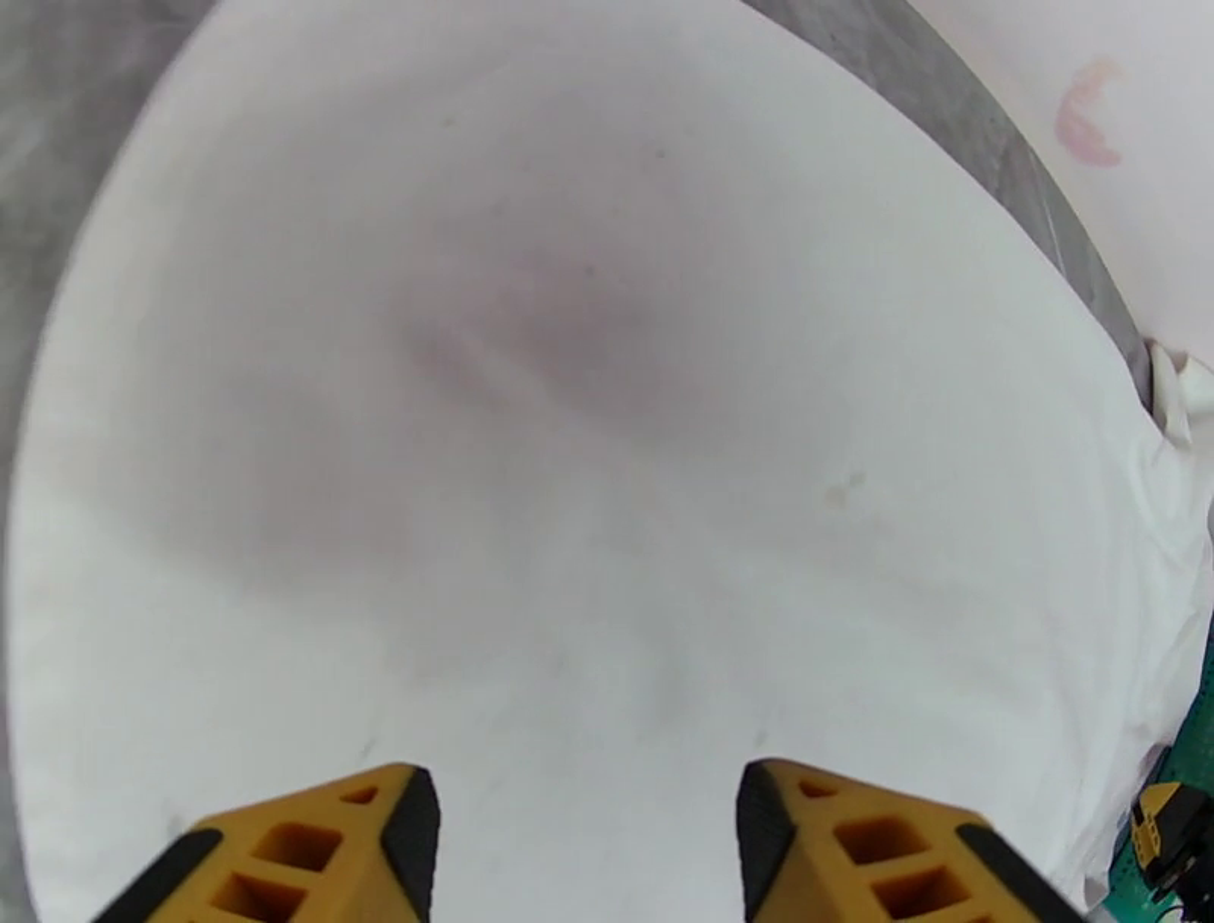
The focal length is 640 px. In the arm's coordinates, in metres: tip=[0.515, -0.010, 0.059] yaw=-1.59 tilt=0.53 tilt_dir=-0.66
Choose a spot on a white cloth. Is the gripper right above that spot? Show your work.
White cloth: pixel (554, 409)
Where the gripper would land: (525, 681)
Offset right in the image ≈ 0.007 m
Offset up in the image ≈ 0.060 m
Image right, in the arm's axes = (cos(yaw), sin(yaw)) = (cos(-1.59), sin(-1.59)) = (-0.019, -1.000)
Image up, in the arm's axes = (-sin(yaw), cos(yaw)) = (1.000, -0.019)
Move = offset right × image right + offset up × image up = 0.007 × (-0.019, -1.000) + 0.060 × (1.000, -0.019) = (0.060, -0.008) m
Goal = tip + move = (0.515, -0.010) + (0.060, -0.008) = (0.575, -0.018) m
Length of the move = √(0.060² + (-0.008)²) = 0.061 m
Lined up (within 0.02 m)? 0.061 ≥ 0.02, so no
